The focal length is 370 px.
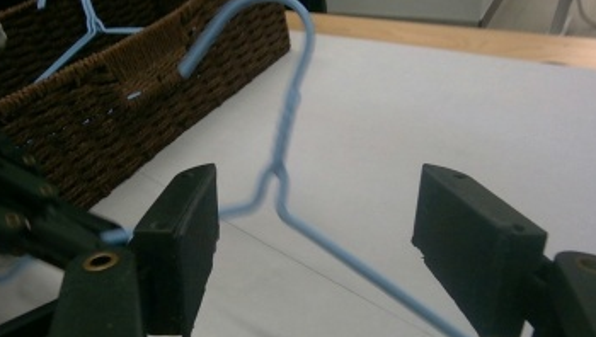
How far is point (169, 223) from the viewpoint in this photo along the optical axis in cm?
7.0

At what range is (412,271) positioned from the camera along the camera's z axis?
232mm

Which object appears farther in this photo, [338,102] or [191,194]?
[338,102]

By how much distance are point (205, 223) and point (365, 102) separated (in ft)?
0.999

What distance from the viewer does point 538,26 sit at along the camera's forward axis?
1.606 metres

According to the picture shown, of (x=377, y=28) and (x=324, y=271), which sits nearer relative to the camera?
(x=324, y=271)

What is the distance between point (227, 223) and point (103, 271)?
22.6 centimetres

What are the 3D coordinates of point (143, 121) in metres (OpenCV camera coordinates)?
(-0.146, -0.044, 0.344)

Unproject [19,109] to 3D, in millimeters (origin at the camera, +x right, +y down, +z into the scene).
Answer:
(-199, -42, 255)

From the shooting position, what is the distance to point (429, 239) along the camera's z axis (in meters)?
0.099

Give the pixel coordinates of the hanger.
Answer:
(290, 113)

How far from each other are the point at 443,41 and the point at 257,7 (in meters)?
0.231

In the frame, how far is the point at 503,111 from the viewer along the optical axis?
32.3cm

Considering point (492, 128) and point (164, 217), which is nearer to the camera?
point (164, 217)

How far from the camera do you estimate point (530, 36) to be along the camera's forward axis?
43.6 cm

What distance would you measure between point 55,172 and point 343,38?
1.170 feet

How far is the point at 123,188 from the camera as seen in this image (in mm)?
338

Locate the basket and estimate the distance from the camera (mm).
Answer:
(135, 63), 314 mm

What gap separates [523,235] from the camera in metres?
0.071
